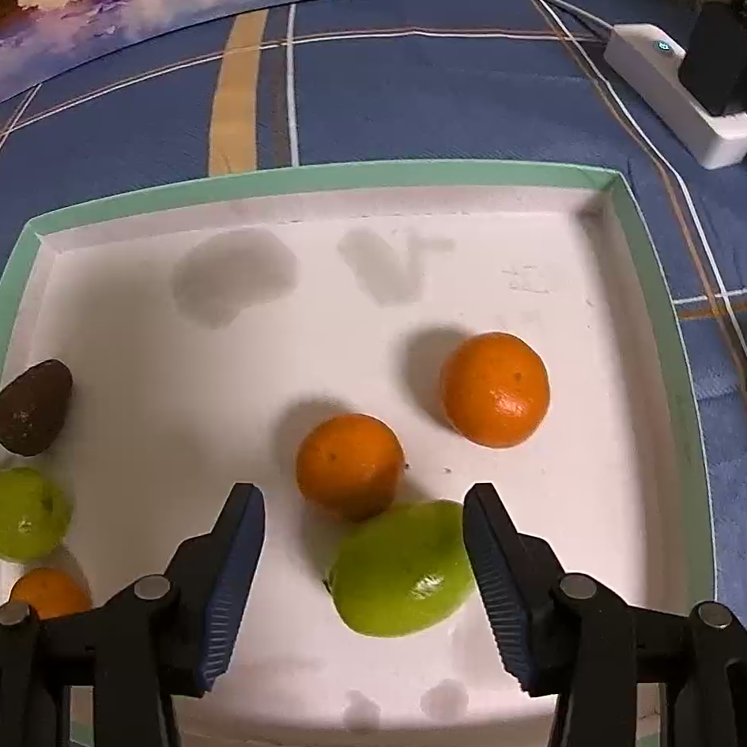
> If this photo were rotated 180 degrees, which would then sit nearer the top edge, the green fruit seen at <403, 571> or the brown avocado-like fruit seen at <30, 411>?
the green fruit
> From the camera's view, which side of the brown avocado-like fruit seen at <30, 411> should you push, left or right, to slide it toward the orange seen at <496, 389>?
left
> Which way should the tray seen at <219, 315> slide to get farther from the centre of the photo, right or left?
left
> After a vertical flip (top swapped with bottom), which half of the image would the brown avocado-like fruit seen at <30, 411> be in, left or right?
left
